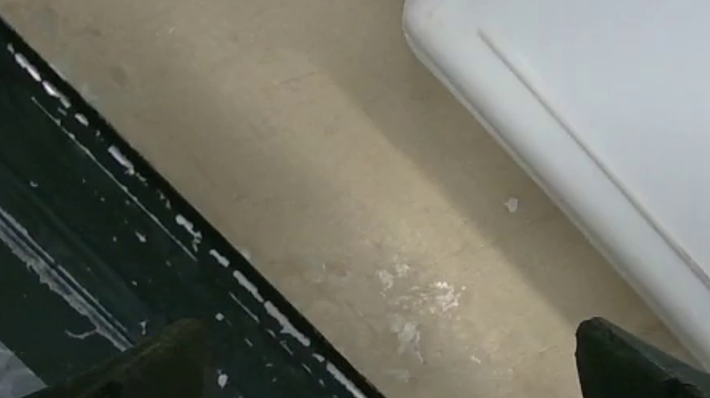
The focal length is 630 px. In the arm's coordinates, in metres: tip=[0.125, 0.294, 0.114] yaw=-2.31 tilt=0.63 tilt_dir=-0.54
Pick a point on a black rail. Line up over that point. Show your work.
Black rail: at (115, 288)
Spot straight below the gripper: (431, 233)
Offset right in the image ≈ -0.137 m
Offset up in the image ≈ -0.026 m
Image right, in the arm's axes = (cos(yaw), sin(yaw)) = (cos(-2.31), sin(-2.31)) = (-0.674, -0.739)
Image up, in the arm's axes = (-sin(yaw), cos(yaw)) = (0.739, -0.674)
Move = offset right · image right + offset up · image up = -0.137 · (-0.674, -0.739) + (-0.026) · (0.739, -0.674) = (0.073, 0.119) m
Target = tip + move = (0.125, 0.294) + (0.073, 0.119) = (0.198, 0.413) m
Length of the move = √(0.073² + 0.119²) = 0.140 m
Lined up already (within 0.02 m)? 0.140 ≥ 0.02, so no
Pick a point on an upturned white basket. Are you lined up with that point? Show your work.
Upturned white basket: at (706, 81)
Spot straight below the gripper: (431, 233)
Offset right in the image ≈ 0.071 m
Offset up in the image ≈ 0.057 m
Image right, in the arm's axes = (cos(yaw), sin(yaw)) = (cos(-2.31), sin(-2.31)) = (-0.674, -0.739)
Image up, in the arm's axes = (-sin(yaw), cos(yaw)) = (0.739, -0.674)
Move = offset right · image right + offset up · image up = 0.071 · (-0.674, -0.739) + 0.057 · (0.739, -0.674) = (-0.006, -0.091) m
Target = tip + move = (0.125, 0.294) + (-0.006, -0.091) = (0.119, 0.203) m
Length of the move = √((-0.006)² + (-0.091)²) = 0.091 m
Lined up (within 0.02 m)? 0.091 ≥ 0.02, so no
